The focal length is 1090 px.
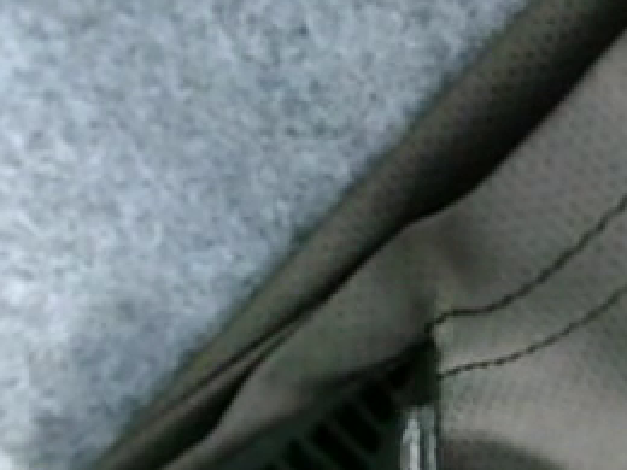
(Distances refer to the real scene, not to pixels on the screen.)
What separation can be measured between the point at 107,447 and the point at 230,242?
0.03 m

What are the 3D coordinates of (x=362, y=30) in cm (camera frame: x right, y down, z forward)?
(0.5, -2.2, 11.8)

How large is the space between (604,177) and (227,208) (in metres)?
0.04

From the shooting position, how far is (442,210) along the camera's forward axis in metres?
0.12

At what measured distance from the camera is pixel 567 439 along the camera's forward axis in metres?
0.13

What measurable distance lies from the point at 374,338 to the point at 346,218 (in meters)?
0.01

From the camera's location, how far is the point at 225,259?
0.12m

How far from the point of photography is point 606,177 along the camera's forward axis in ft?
0.41

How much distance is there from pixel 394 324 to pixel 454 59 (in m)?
0.03

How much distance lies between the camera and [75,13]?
11.4 cm

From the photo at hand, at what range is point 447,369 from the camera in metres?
0.13

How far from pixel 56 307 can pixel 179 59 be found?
1.17 inches

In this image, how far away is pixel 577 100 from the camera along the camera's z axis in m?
0.12

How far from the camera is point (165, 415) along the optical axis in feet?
0.41

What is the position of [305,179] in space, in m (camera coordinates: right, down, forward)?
(-0.001, -0.006, 0.122)

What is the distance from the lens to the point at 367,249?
0.12 m

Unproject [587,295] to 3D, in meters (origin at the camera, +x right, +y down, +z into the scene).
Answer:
(0.032, 0.007, 0.128)

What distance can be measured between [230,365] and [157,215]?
0.060 ft
